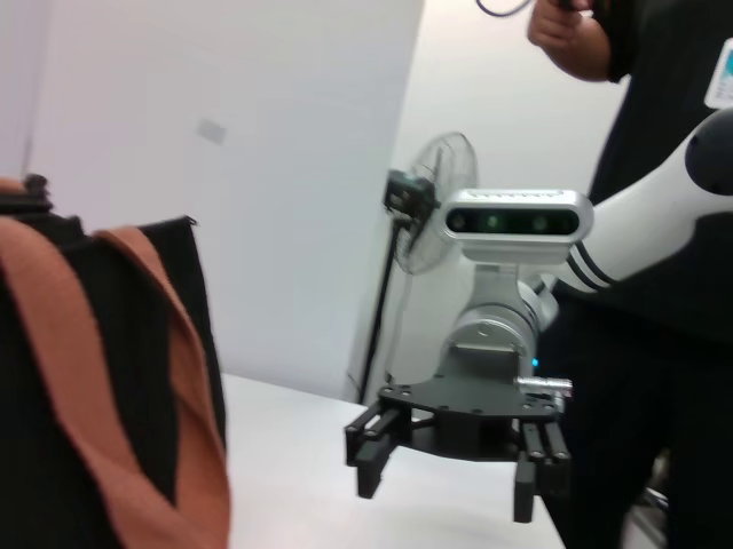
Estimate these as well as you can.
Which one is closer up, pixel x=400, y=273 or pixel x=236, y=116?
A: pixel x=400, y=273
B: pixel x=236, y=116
B: pixel x=236, y=116
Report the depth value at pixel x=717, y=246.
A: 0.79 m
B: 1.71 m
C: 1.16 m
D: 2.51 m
A: 0.79 m
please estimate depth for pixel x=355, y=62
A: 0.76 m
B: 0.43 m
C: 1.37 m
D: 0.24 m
A: 0.76 m
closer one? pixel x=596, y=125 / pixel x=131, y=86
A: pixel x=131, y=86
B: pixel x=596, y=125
A: pixel x=131, y=86
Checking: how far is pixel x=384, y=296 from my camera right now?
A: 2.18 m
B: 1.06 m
A: 2.18 m
